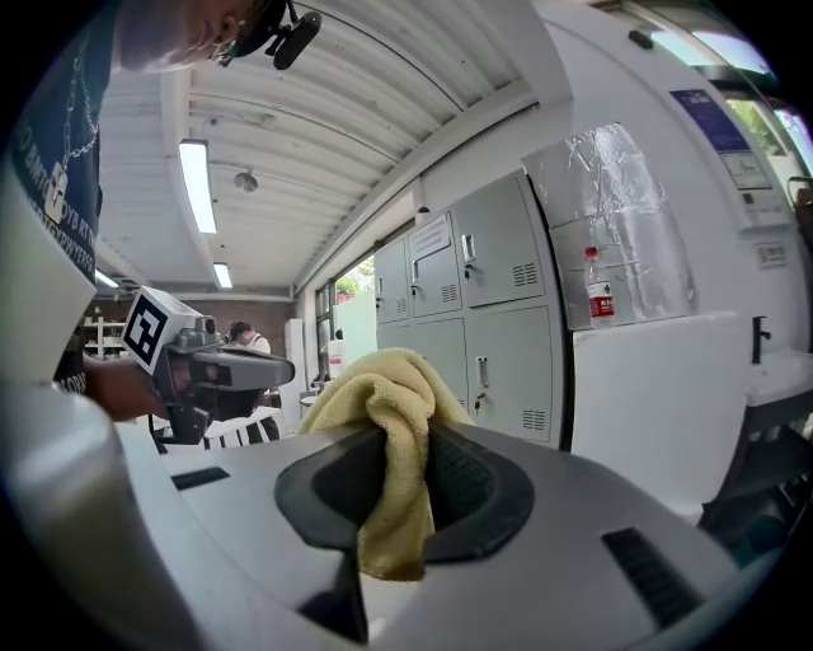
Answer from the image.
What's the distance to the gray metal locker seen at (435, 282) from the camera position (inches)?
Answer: 31.7 inches
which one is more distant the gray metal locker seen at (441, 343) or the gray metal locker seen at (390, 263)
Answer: the gray metal locker seen at (390, 263)
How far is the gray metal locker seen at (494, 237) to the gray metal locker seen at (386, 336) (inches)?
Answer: 28.2 inches
